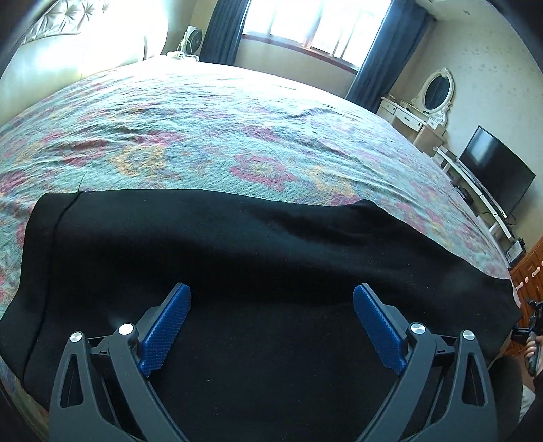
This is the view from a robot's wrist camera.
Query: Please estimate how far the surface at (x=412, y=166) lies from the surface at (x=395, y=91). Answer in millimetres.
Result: ~2892 mm
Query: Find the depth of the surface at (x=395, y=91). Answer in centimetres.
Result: Maybe 225.8 cm.
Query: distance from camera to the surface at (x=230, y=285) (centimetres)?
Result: 13.5 cm, roughly.
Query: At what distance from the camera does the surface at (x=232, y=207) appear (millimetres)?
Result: The depth is 168 mm.
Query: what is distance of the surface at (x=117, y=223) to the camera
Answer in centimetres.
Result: About 11.9 cm from the camera.
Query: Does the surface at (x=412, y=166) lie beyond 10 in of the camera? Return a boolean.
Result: True
